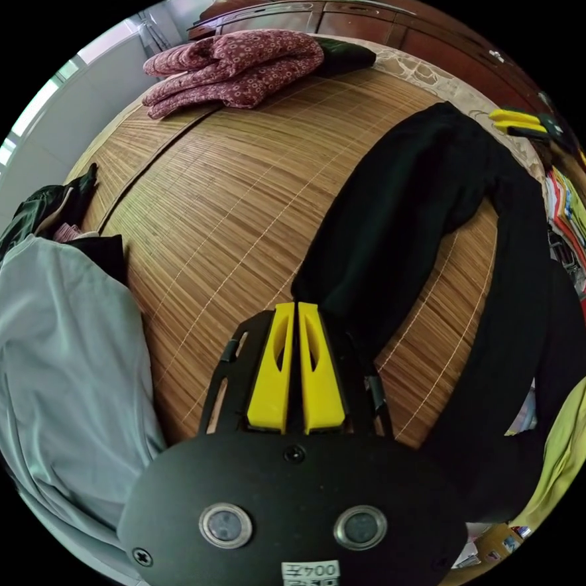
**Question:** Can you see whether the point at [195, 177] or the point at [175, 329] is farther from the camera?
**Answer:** point at [195, 177]

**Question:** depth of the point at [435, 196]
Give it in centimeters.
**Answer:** 18.7

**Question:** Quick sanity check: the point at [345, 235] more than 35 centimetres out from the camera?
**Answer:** no

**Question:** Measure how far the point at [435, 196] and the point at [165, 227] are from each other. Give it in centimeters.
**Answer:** 37.5

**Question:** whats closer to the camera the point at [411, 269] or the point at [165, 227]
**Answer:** point at [411, 269]

